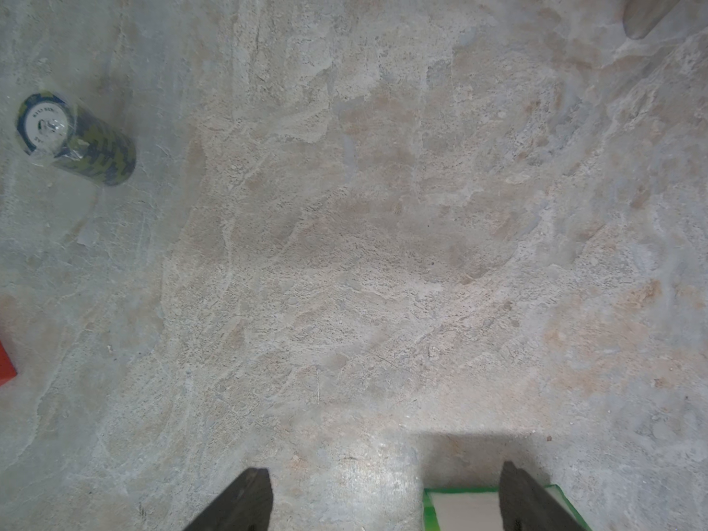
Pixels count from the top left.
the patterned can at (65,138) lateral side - left
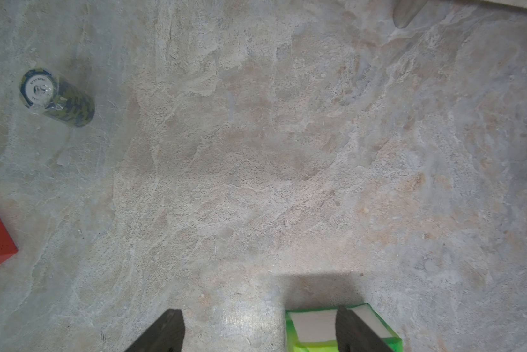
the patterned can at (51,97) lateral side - left
